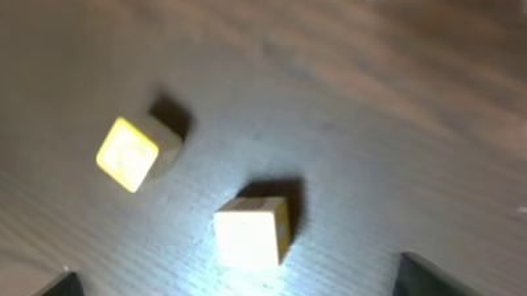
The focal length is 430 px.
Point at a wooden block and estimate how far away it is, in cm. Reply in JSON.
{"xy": [141, 146], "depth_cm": 22.5}
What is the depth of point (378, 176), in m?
0.215
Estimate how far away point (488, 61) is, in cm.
19.2
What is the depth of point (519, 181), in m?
0.194
